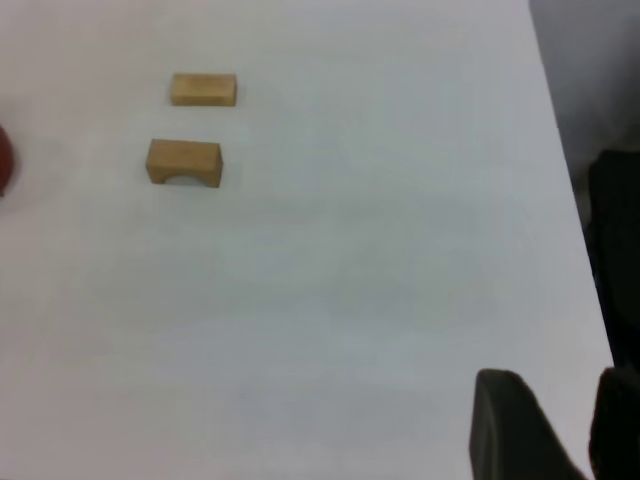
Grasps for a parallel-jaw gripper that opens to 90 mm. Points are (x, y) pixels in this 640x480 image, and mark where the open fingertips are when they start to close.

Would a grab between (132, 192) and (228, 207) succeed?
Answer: No

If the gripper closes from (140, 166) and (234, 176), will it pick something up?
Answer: Yes

